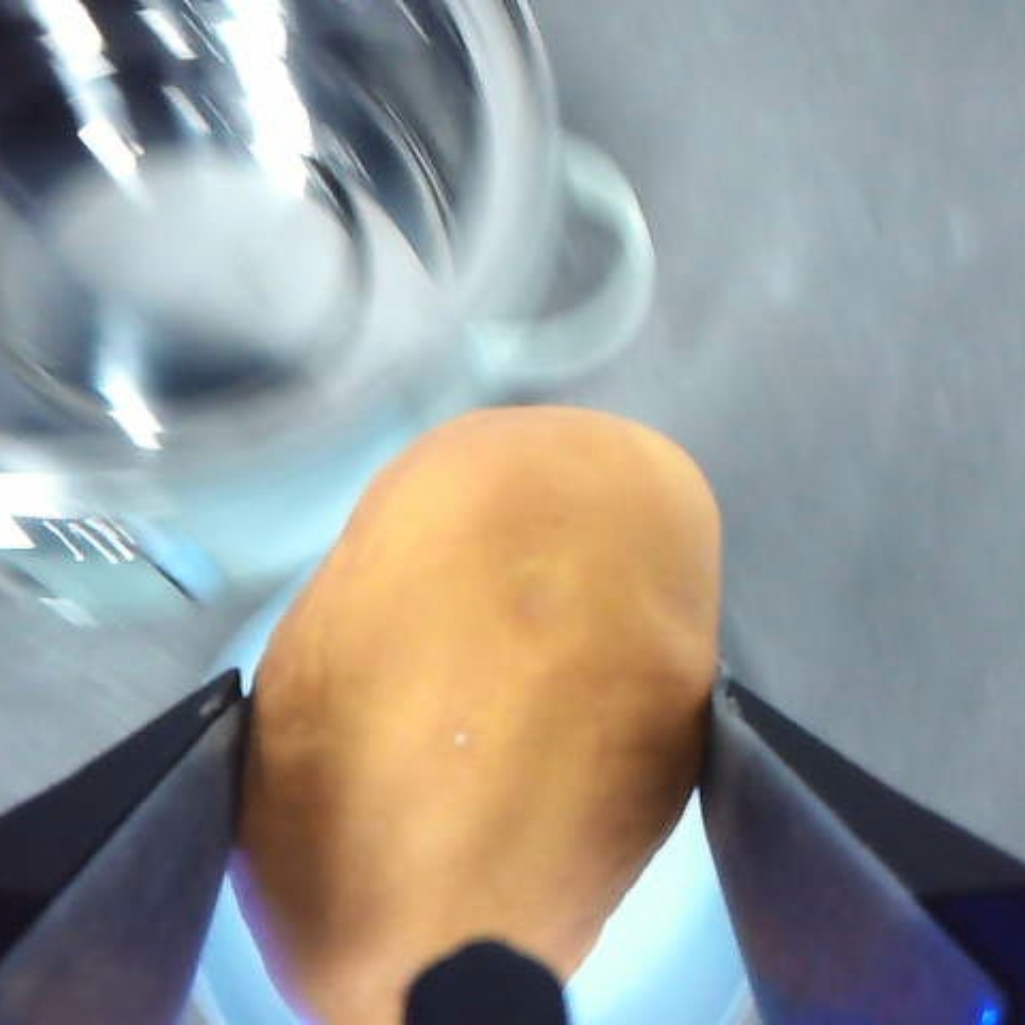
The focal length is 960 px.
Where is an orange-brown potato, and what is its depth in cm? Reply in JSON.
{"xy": [485, 677], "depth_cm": 10.5}
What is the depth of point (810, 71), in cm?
44.9
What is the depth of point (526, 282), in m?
0.27
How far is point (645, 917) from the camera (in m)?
0.34
